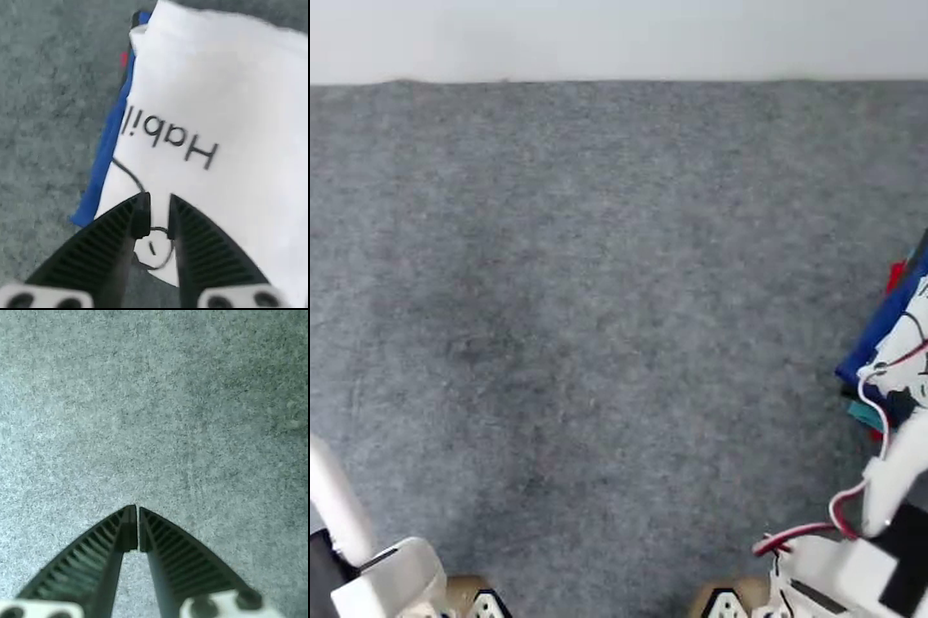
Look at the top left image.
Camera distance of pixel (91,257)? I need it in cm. 9.2
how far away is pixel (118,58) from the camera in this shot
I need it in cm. 27.1
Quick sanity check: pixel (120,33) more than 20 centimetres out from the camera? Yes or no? Yes.
